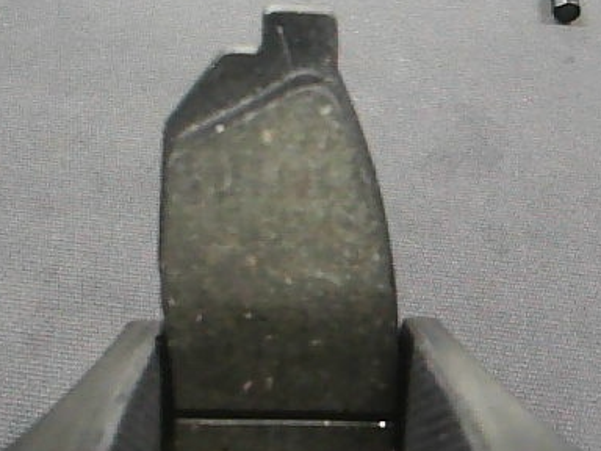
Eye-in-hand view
Which lies at a shorter distance from the camera: the spot at pixel column 410, row 417 or the spot at pixel column 384, row 72? Return JSON. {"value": "spot at pixel column 410, row 417"}
Out of the spot at pixel column 151, row 22 and the spot at pixel column 511, row 328, which one is the farther away? Return JSON. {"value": "spot at pixel column 151, row 22"}
